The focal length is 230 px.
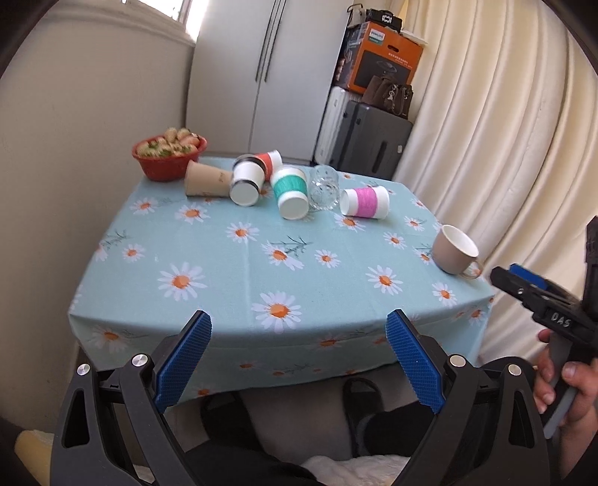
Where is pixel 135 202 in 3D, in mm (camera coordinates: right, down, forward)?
(-329, -97, 371)

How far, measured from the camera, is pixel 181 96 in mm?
1154

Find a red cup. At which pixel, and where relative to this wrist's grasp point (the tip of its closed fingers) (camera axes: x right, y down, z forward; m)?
[270,159], offset (-0.066, -0.236, 0.352)

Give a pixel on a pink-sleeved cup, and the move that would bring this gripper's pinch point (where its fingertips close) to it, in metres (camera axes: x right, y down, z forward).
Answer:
(365,202), offset (0.134, -0.133, 0.323)

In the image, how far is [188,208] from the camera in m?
0.392

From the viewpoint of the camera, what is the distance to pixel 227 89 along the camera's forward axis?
50.02 inches

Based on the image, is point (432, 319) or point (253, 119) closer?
point (432, 319)

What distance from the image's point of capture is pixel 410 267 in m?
0.403

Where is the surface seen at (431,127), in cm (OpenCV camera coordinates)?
(77.8, -72.9, 106.6)

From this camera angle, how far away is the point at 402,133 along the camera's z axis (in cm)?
120.6

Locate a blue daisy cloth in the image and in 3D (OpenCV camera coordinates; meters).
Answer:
[284, 262], at (-0.023, 0.018, 0.343)

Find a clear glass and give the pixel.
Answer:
(324, 187)

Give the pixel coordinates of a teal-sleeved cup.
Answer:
(290, 191)

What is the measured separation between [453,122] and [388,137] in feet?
1.428

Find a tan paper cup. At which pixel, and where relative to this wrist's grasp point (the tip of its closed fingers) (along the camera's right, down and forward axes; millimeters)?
(206, 180), offset (-174, -164, 263)

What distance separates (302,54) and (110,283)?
1717mm

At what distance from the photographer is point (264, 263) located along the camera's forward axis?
1.091ft

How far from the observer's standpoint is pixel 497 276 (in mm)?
154

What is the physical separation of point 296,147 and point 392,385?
5.517 ft

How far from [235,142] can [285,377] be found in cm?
164.7

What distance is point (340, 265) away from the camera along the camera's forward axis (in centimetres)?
36.5

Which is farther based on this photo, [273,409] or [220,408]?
[273,409]

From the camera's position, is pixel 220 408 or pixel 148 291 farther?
pixel 220 408
